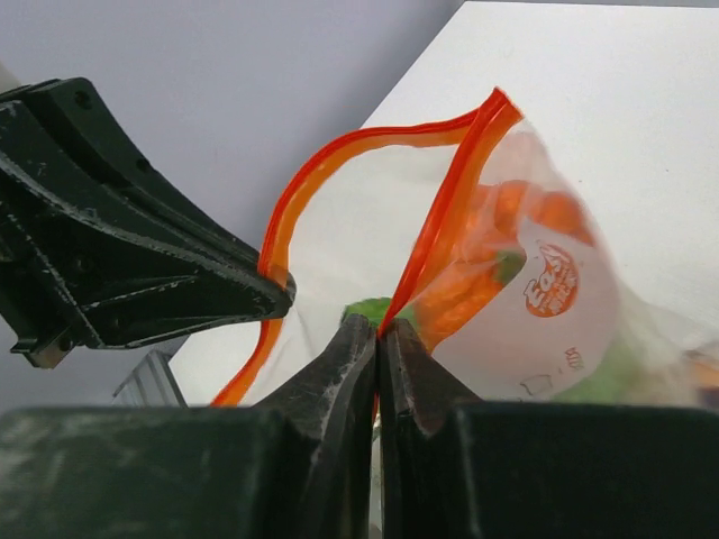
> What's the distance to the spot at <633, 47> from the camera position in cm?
49.5 centimeters.
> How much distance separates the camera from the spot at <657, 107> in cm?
44.3 centimeters.
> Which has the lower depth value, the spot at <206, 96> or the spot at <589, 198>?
The spot at <589, 198>.
